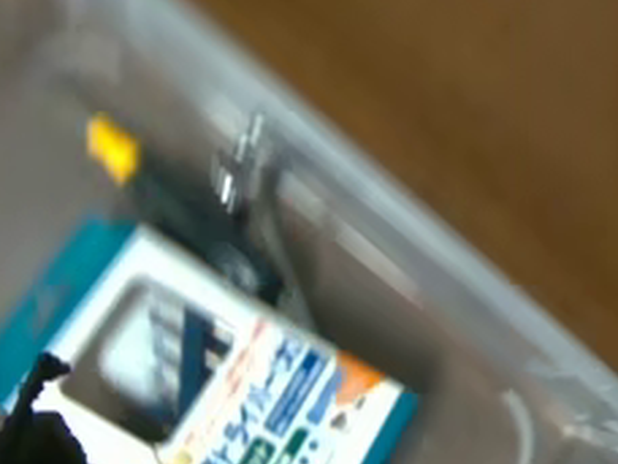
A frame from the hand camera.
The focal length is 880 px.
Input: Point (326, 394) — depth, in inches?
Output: I'd estimate 13.3 in.
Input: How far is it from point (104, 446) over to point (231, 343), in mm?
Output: About 54 mm.
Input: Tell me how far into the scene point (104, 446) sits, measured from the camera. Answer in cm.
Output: 33.2 cm or so.
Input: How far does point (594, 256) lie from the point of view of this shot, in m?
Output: 0.381 m.
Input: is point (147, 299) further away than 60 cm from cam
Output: No
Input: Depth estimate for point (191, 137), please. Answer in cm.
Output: Roughly 39.1 cm.
